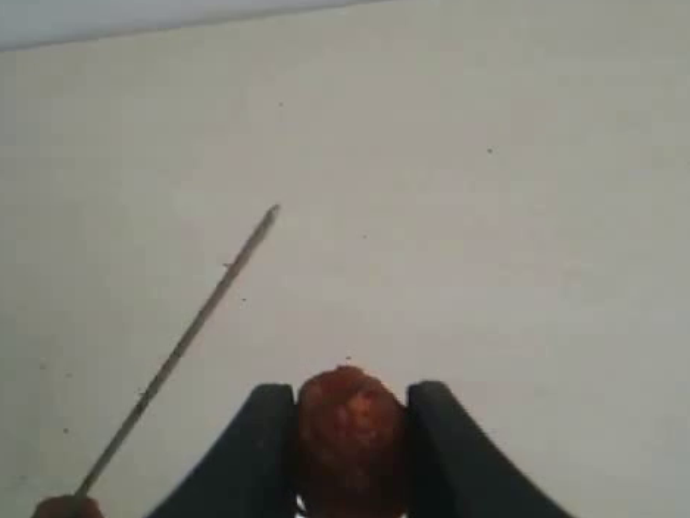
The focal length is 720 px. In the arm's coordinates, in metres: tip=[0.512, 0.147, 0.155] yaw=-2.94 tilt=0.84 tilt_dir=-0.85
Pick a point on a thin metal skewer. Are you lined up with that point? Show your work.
Thin metal skewer: pixel (259, 234)
Going straight down, the gripper lands at: (353, 438)
Error right in the picture ≈ -0.150 m
Error up in the picture ≈ 0.119 m
Picture right, in the arm's axes = (cos(yaw), sin(yaw)) = (cos(-2.94), sin(-2.94)) = (-0.980, -0.200)
Picture up, in the arm's axes = (-sin(yaw), cos(yaw)) = (0.200, -0.980)
Move = error right * picture right + error up * picture up = -0.150 * (-0.980, -0.200) + 0.119 * (0.200, -0.980) = (0.171, -0.087) m
Target = tip + move = (0.512, 0.147) + (0.171, -0.087) = (0.683, 0.060) m
Length of the move = sqrt(0.171^2 + (-0.087)^2) = 0.192 m
Lined up (within 0.02 m)? 0.192 >= 0.02, so no
